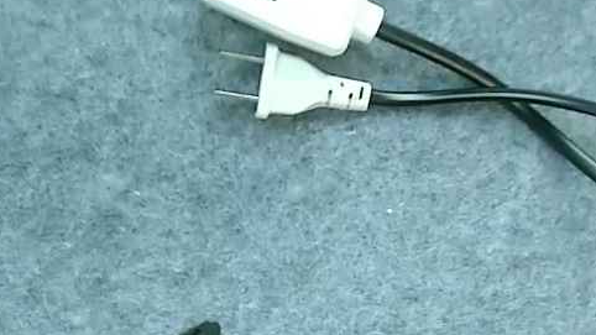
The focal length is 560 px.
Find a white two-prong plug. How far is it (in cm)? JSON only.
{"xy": [293, 87], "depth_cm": 18.5}
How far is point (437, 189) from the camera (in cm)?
20.7
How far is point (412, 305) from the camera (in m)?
0.22
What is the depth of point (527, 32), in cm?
19.0
